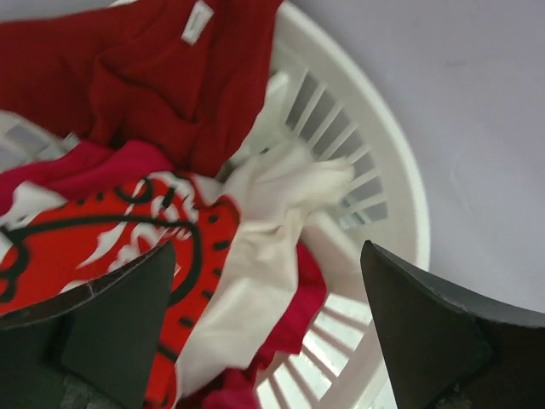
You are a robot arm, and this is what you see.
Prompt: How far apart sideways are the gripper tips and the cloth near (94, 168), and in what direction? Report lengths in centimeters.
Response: 13.6 centimeters to the left

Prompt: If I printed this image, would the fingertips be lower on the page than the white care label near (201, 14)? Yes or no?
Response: yes

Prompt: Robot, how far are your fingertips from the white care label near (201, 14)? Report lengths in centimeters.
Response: about 19.0 centimeters

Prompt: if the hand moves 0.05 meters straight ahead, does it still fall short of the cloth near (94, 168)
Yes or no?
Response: yes

